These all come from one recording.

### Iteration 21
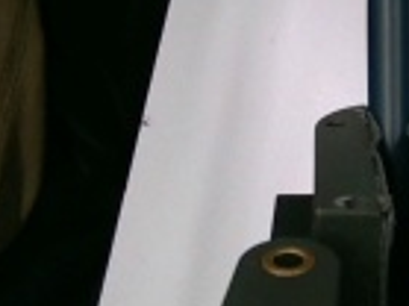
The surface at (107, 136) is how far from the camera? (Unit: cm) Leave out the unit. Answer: 37.7
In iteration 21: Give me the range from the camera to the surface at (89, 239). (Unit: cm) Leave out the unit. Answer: 36.0

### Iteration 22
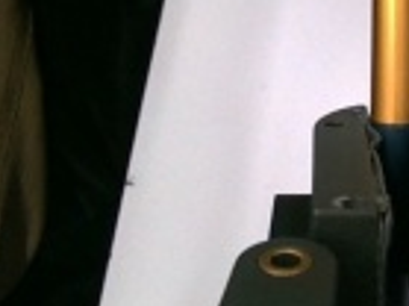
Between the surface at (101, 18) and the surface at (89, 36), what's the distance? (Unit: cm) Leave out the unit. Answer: 1.3
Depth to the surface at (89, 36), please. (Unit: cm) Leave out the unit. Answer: 38.8
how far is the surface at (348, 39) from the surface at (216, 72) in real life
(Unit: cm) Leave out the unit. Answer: 5.1

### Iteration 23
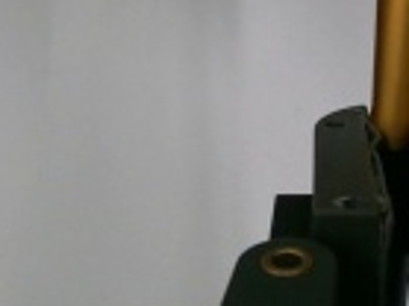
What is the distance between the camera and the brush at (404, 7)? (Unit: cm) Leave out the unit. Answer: 8.8
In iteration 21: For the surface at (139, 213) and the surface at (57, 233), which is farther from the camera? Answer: surface at (57, 233)
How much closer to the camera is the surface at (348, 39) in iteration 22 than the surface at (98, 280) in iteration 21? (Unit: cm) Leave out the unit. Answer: 11.7
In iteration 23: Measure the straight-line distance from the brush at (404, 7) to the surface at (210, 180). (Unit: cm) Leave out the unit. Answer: 17.6
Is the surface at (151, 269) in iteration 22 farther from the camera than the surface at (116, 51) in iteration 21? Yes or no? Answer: no
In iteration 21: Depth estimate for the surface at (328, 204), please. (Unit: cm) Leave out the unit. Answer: 7.1
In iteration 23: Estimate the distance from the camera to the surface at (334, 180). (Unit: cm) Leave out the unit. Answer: 8.2
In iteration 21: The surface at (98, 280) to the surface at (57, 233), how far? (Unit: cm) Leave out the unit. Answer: 3.5
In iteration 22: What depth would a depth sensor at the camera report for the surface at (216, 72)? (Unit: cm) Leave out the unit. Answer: 24.3
